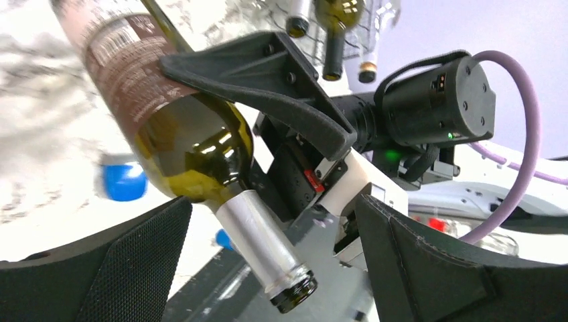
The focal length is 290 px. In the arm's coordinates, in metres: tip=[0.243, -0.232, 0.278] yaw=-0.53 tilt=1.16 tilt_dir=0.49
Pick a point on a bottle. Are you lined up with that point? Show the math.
Bottle: at (186, 131)
Spot straight below the gripper: (94, 185)
Offset right in the image ≈ -0.031 m, after correcting for the viewing angle (in raw pixels, the point is right of the landing spot)
Offset up in the image ≈ 0.035 m
Image right, in the arm's axes = (cos(yaw), sin(yaw)) = (cos(-0.53), sin(-0.53)) = (0.863, -0.506)
Image up, in the arm's axes = (-sin(yaw), cos(yaw)) = (0.506, 0.863)
Move = offset right × image right + offset up × image up = -0.031 × (0.863, -0.506) + 0.035 × (0.506, 0.863) = (-0.009, 0.046) m
New position = tip + move = (0.243, -0.232) + (-0.009, 0.046) = (0.234, -0.186) m
Distance to move = √((-0.009)² + 0.046²) = 0.047 m
Lined up (within 0.02 m)? 0.047 ≥ 0.02, so no
